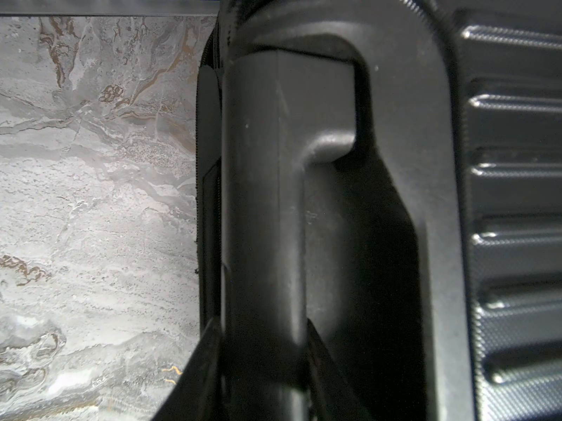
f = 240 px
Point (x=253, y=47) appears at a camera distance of 7.2 centimeters.
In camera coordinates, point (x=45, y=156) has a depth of 21.2 centimeters.
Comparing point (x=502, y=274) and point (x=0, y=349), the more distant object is point (x=0, y=349).
